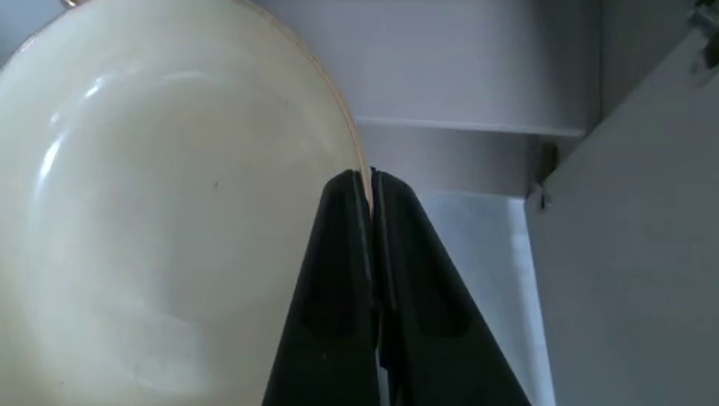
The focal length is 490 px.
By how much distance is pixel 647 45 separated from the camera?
0.418 metres

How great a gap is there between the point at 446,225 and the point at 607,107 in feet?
1.490

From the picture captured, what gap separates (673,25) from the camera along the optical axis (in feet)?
1.247

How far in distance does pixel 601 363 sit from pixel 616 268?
0.401ft

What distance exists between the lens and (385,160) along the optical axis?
82.8 centimetres

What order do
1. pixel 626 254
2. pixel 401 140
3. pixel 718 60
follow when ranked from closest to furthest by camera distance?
pixel 718 60 → pixel 626 254 → pixel 401 140

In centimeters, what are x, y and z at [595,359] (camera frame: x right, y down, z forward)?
(26.5, 17.6, 56.3)

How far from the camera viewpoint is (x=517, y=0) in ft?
1.665

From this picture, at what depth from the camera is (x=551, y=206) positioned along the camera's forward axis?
65.7 cm

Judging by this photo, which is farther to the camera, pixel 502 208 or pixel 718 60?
pixel 502 208

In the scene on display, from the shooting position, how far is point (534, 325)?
86.3 centimetres

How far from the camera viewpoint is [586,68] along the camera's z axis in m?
0.499

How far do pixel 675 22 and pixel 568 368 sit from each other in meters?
0.444

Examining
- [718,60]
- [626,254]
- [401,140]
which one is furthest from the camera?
[401,140]

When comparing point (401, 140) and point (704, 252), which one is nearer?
point (704, 252)

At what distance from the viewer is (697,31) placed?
354mm

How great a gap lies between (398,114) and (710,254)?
0.967 feet

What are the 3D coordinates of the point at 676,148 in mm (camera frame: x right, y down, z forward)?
(244, -42, 387)

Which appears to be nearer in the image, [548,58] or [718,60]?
[718,60]

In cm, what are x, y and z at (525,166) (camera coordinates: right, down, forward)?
(26.5, -5.8, 79.3)

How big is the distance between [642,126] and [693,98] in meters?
0.067

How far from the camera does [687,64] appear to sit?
0.369m

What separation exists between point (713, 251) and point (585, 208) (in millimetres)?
199
